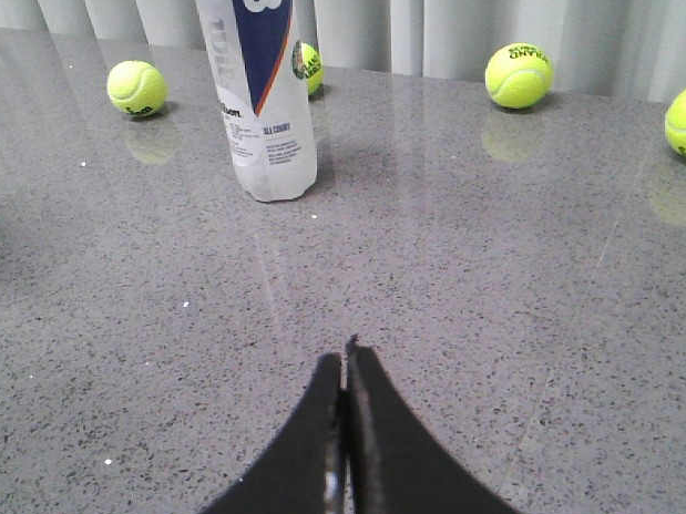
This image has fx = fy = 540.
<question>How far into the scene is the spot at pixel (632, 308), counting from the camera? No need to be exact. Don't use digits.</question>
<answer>thirty-four centimetres</answer>
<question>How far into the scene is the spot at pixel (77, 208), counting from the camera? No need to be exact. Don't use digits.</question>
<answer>fifty centimetres</answer>
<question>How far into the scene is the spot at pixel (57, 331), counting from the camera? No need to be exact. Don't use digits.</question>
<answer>thirty-six centimetres</answer>
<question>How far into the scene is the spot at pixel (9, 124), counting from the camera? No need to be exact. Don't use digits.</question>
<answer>sixty-eight centimetres</answer>
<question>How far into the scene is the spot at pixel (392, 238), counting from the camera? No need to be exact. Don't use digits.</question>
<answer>forty-two centimetres</answer>
